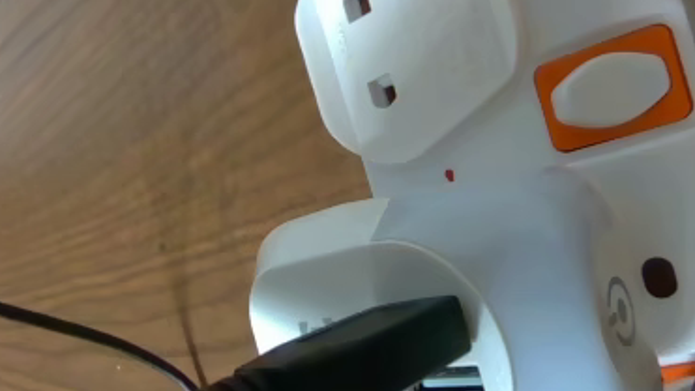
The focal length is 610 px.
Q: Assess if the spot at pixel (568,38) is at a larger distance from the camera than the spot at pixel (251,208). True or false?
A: False
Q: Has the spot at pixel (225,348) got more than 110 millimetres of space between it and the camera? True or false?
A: True
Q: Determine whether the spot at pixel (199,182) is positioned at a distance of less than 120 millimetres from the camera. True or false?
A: False
